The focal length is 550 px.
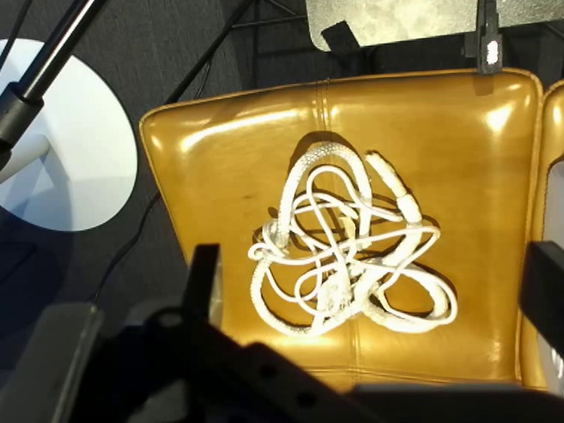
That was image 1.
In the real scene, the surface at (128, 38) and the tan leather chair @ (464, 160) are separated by 110.5 cm, point to point.
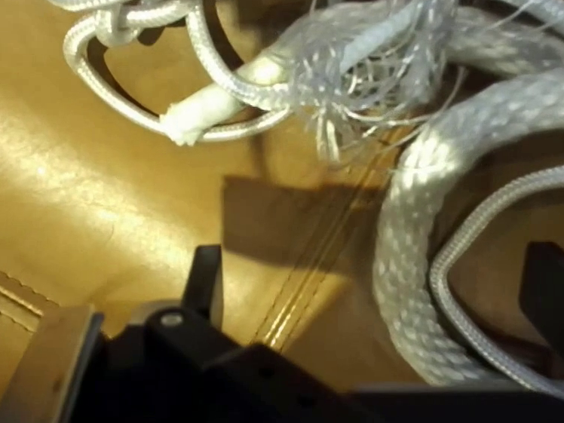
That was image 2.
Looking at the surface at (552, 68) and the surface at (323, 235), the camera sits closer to the surface at (552, 68).
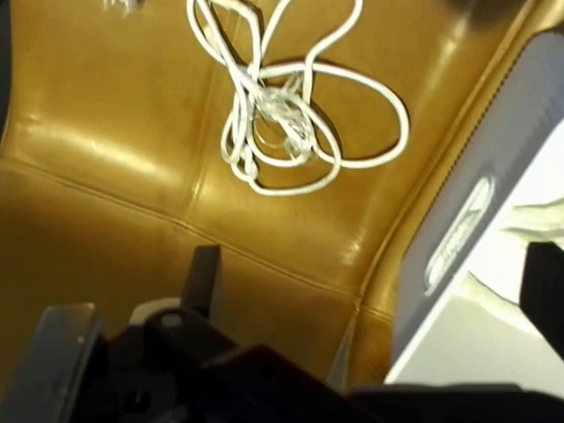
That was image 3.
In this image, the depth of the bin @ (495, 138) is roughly 42.0 cm.
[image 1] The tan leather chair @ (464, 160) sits 61.3 cm from the camera.
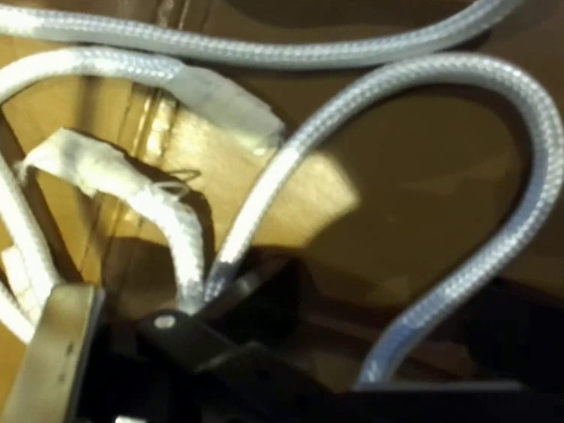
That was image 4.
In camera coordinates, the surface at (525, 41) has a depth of 12.9 cm.
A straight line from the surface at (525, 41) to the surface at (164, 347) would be 10.5 cm long.
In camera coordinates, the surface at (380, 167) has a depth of 13.9 cm.
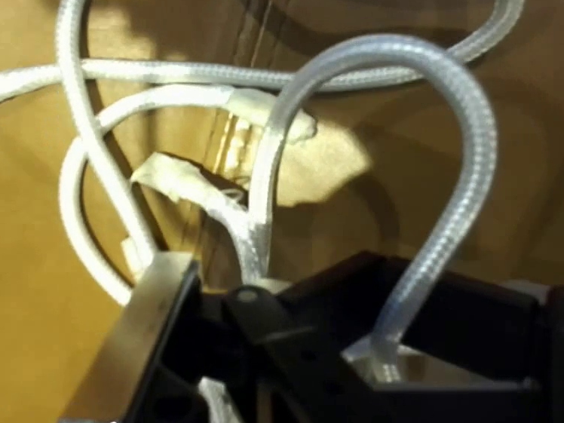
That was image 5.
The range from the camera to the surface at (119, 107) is 17.6 cm.
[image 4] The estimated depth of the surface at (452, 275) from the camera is 13.9 cm.
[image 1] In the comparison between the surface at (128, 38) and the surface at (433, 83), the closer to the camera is the surface at (433, 83).
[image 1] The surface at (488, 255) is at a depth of 65.9 cm.
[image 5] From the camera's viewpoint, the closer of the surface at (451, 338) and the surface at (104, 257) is the surface at (451, 338).
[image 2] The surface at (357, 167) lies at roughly 19.2 cm from the camera.
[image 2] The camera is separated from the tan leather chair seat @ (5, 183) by 22.0 cm.
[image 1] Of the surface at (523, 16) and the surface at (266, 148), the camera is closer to the surface at (523, 16).
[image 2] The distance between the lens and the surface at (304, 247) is 20.4 cm.
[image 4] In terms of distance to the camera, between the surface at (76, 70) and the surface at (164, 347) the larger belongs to the surface at (76, 70).
